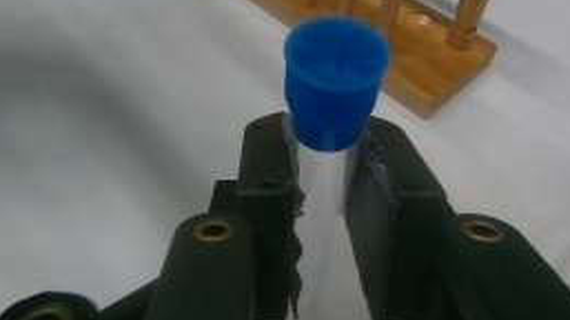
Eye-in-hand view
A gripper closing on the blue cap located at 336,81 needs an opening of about 1.2 cm.
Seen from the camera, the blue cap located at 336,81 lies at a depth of 6.0 cm.
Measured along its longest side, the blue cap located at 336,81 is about 2.0 cm.
